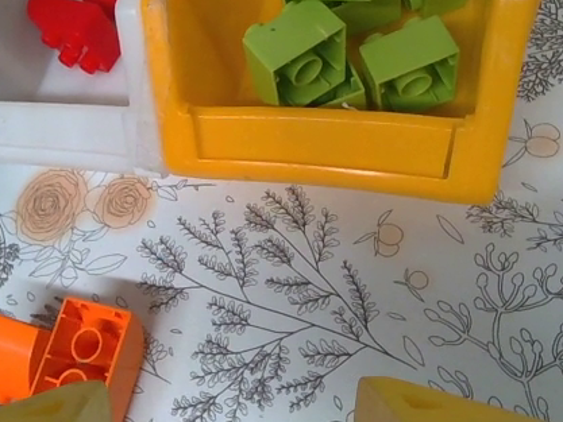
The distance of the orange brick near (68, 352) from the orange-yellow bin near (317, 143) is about 4.9 inches.
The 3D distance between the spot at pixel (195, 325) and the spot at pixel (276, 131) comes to 3.3 inches.
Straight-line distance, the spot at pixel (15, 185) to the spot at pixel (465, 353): 8.7 inches.
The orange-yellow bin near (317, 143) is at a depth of 7.3 inches.
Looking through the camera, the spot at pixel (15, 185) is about 10.3 inches away.
